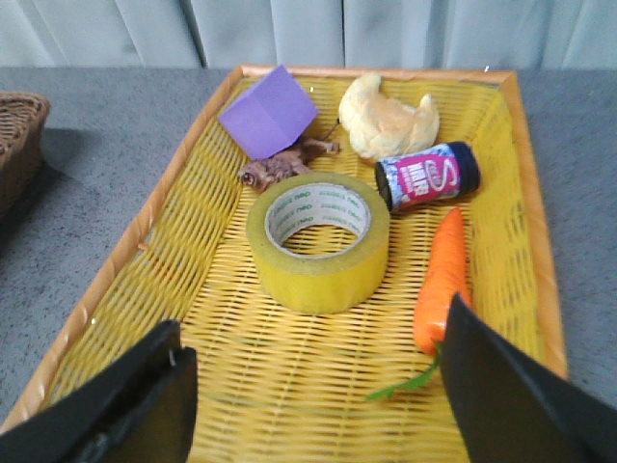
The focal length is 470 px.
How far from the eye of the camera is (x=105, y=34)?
63.2cm

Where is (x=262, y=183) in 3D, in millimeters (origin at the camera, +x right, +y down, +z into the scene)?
(-39, -33, 431)

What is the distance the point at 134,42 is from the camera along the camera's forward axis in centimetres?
63.1

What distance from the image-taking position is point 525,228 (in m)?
0.329

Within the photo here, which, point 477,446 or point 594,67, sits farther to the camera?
point 594,67

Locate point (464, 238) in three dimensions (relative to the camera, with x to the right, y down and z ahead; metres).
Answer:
(0.126, 0.015, 0.378)

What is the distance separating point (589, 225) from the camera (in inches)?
16.22

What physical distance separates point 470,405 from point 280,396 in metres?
0.242

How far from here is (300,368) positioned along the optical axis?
334 millimetres

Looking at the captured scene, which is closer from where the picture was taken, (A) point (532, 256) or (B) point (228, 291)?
(A) point (532, 256)

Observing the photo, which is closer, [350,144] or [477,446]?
[477,446]

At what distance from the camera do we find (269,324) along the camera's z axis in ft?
1.192

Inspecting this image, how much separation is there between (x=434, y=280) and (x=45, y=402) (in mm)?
253

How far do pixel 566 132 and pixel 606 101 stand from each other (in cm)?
7.7

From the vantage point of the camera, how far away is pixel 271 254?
347 mm

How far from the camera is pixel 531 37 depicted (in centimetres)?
55.6

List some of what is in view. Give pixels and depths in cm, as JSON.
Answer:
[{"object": "tape", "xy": [318, 242], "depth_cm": 41.8}, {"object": "yellow basket", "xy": [146, 217], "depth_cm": 37.9}, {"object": "purple block", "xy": [271, 110], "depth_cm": 43.6}, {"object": "small dark jar", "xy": [429, 176], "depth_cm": 39.7}, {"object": "carrot", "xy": [443, 275], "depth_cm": 33.6}]

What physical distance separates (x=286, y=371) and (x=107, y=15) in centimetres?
51.8
